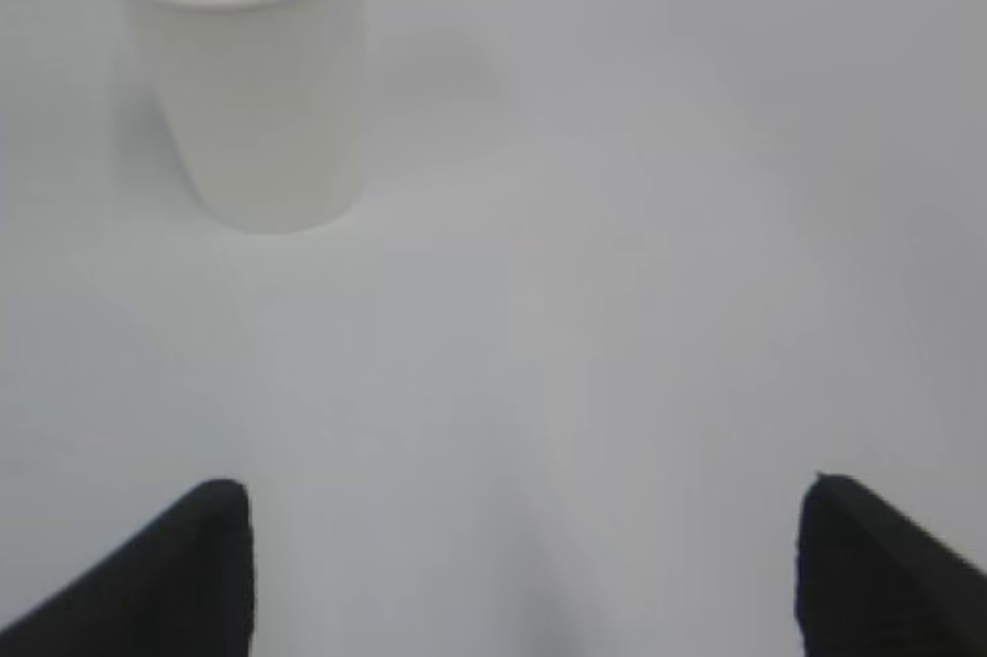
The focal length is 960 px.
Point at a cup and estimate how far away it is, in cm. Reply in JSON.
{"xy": [245, 42], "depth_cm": 23.9}
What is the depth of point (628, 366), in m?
0.253
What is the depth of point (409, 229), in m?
0.291
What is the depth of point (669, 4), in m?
0.387
